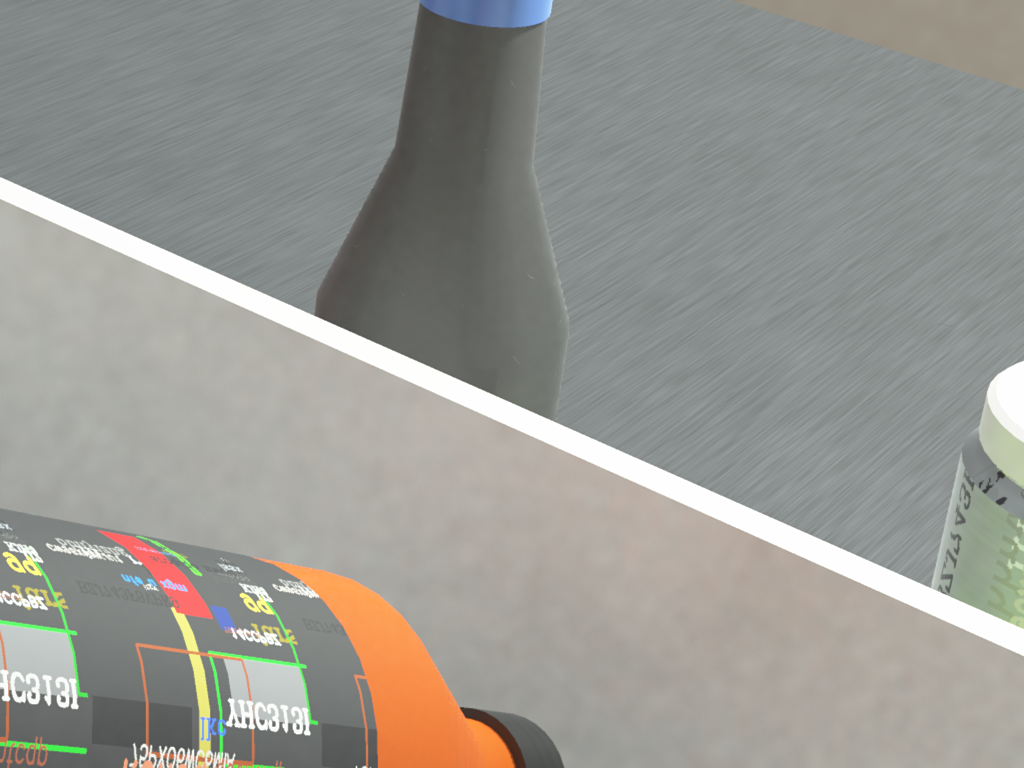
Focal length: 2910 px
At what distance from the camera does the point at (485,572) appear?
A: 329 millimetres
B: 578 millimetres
B
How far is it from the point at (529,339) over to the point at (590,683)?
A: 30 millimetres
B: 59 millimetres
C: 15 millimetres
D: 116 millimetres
D
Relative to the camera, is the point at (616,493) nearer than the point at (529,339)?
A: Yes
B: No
A
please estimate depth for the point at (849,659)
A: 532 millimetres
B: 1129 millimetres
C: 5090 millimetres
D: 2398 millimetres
A
